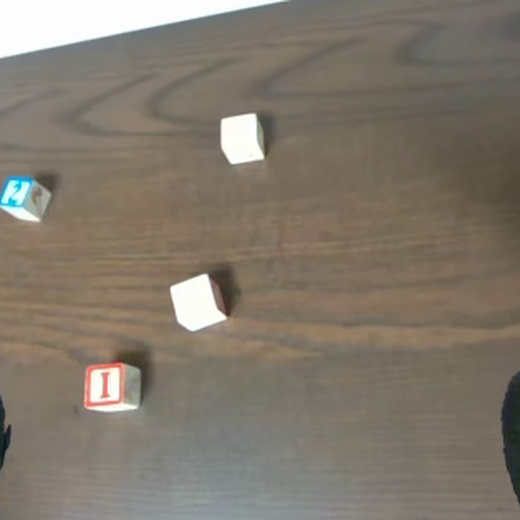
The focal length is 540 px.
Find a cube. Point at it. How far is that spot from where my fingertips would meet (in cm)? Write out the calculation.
Where the fingertips would meet: at (244, 416), depth ≈ 9.5 cm
Cube: at (196, 293), depth ≈ 40.0 cm
Forward = object depth - fingertip depth = 40.0 - 9.5 = 30.5 cm
Right of the fingertips ≈ -3.6 cm
Down from the fingertips ≈ 2.1 cm
Distance = √(forward² + right² + down²) = √(30.5² + (-3.6)² + 2.1²) = 30.8 cm
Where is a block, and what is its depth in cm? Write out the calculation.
Location: (111, 380)
Edges: (85, 387), (139, 387)
Apparent span = 139 - 85 = 54 px
Physical span ≈ 3.9 cm
Distance from the camera = focal length × physical span / apparent span = 540 × 3.9 / 54 = 39.0 cm
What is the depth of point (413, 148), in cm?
43.6
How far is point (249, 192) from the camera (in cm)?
45.8
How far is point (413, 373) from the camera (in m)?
0.37
